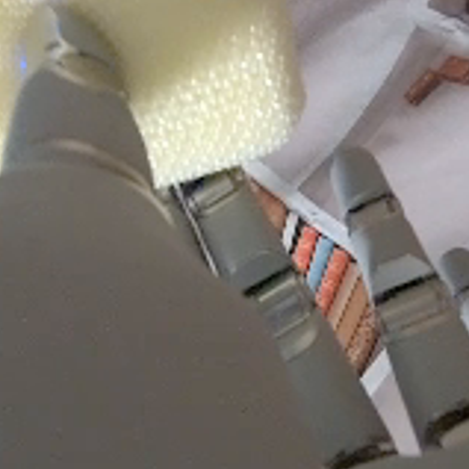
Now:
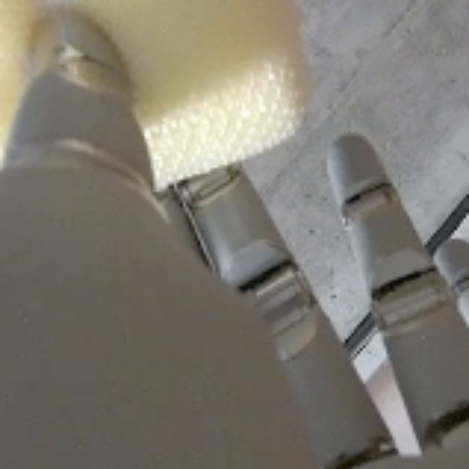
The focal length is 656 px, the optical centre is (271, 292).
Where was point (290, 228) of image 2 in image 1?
hidden
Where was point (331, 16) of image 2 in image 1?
out of view
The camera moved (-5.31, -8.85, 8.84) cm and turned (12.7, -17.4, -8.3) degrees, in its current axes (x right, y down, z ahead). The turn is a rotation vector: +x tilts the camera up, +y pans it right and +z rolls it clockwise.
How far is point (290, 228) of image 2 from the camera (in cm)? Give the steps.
Match in image 1: hidden, so can't triangulate
Depth ≈ 88.8 cm
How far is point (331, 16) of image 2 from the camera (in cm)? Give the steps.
Match in image 1: out of view, so can't triangulate
Depth ≈ 75.8 cm
